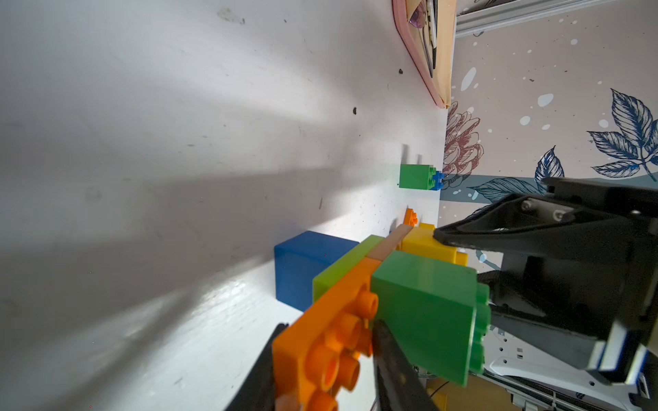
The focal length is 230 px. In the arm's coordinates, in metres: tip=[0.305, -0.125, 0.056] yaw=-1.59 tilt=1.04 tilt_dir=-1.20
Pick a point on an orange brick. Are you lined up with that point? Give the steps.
Orange brick: pixel (320, 349)
Going straight down, the gripper lands at: (328, 331)
Error right in the picture: about -0.024 m
Error up in the picture: about 0.014 m (as if seen from straight overhead; perspective puts the point's pixel below the landing spot)
Picture right, in the arm's axes = (cos(yaw), sin(yaw)) = (cos(-1.59), sin(-1.59)) = (-0.019, -1.000)
Picture up, in the arm's axes = (-sin(yaw), cos(yaw)) = (1.000, -0.019)
Move = error right * picture right + error up * picture up = -0.024 * (-0.019, -1.000) + 0.014 * (1.000, -0.019) = (0.014, 0.024) m
New position = tip + move = (0.305, -0.125) + (0.014, 0.024) = (0.319, -0.101) m
Distance to move = sqrt(0.014^2 + 0.024^2) = 0.028 m
Lined up (within 0.02 m)? 0.028 >= 0.02, so no
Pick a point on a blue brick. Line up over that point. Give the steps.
Blue brick: pixel (305, 266)
Going straight down, the gripper lands at: (328, 331)
Error right in the picture: about 0.019 m (as if seen from straight overhead; perspective puts the point's pixel left of the landing spot)
Error up in the picture: about 0.013 m
Picture right, in the arm's axes = (cos(yaw), sin(yaw)) = (cos(-1.59), sin(-1.59)) = (-0.019, -1.000)
Picture up, in the arm's axes = (-sin(yaw), cos(yaw)) = (1.000, -0.019)
Move = error right * picture right + error up * picture up = 0.019 * (-0.019, -1.000) + 0.013 * (1.000, -0.019) = (0.013, -0.019) m
New position = tip + move = (0.305, -0.125) + (0.013, -0.019) = (0.318, -0.144) m
Distance to move = sqrt(0.013^2 + (-0.019)^2) = 0.023 m
Lined up before moving (within 0.02 m)? 0.023 >= 0.02, so no
